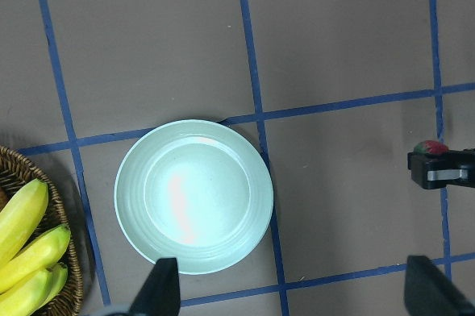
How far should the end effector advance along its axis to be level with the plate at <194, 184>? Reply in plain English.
Along the tool axis, the plate at <194, 184> sits beyond the tool tip by 323 millimetres.
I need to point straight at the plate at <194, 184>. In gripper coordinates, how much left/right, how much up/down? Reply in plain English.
The in-plane displacement from the gripper axis to the plate at <194, 184> amounts to 109 millimetres left and 44 millimetres down.
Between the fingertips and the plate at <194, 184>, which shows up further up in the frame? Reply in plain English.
The plate at <194, 184> is further up in the frame.
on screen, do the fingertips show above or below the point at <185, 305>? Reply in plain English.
In the picture, the fingertips are above the point at <185, 305>.
